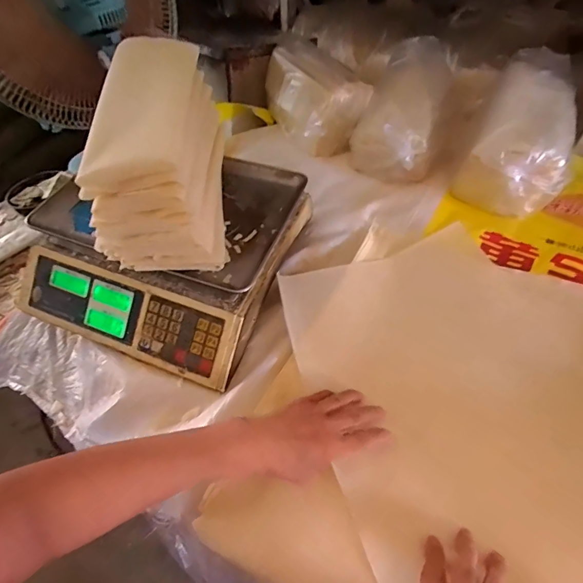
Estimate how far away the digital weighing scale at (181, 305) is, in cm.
55.1
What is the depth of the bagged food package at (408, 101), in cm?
70.2
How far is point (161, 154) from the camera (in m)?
0.413
